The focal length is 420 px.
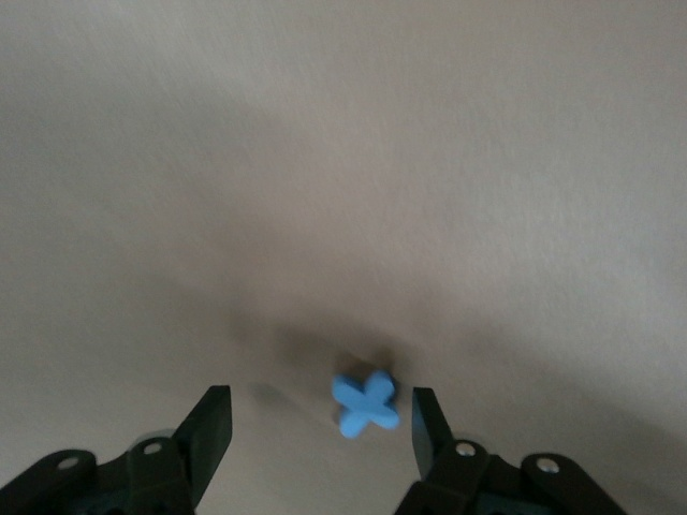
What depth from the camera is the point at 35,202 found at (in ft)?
0.496

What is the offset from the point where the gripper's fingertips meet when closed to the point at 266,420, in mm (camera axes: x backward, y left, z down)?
(-5, 22, 2)

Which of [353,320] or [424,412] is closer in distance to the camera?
[424,412]

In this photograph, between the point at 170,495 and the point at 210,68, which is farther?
the point at 210,68

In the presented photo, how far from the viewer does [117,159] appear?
14.9 centimetres

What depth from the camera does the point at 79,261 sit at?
0.156 meters

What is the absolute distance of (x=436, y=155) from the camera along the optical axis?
14.9cm

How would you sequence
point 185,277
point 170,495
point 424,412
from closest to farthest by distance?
1. point 170,495
2. point 424,412
3. point 185,277

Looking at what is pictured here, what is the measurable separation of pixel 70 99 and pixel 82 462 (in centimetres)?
11.9

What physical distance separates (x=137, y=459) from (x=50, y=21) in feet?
0.472

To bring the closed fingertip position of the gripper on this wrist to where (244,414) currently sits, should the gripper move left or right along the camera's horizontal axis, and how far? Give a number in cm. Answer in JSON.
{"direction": "left", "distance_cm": 3.1}

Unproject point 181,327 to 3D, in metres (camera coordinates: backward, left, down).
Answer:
(-0.161, 0.064, 0.025)

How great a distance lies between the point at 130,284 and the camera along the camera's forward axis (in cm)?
15.7

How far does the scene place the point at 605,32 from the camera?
142 millimetres

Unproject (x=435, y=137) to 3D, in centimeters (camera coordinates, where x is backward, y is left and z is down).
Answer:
(-14.8, -3.2, -4.4)

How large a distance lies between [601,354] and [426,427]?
88 millimetres

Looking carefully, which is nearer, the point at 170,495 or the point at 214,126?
the point at 170,495

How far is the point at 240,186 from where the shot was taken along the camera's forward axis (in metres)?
0.151

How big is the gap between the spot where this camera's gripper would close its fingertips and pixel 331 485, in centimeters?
3.4

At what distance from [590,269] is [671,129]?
2.24 inches

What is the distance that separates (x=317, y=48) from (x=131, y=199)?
8.6cm

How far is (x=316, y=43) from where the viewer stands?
0.465ft

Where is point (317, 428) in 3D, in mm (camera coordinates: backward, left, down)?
(-170, 12, 68)

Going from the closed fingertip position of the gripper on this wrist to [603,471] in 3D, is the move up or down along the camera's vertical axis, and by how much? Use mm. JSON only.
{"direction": "down", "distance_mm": 27}

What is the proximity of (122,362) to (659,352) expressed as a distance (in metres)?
0.214

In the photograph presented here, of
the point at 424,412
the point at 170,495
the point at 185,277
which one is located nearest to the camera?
the point at 170,495

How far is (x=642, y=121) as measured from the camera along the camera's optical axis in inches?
5.82
